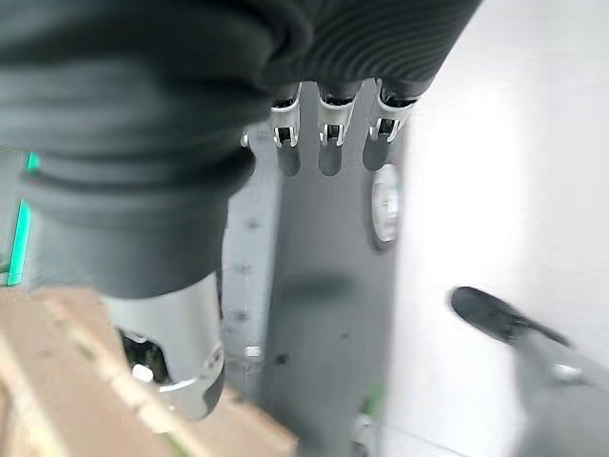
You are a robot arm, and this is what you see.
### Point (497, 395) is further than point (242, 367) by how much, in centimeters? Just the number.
25.0

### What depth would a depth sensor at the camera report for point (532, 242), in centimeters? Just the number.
51.8

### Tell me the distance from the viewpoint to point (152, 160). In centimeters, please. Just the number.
5.0

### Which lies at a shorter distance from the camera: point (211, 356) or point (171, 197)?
point (171, 197)

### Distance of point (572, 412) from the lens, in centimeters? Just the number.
23.1

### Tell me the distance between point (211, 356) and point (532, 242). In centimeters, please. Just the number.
61.9

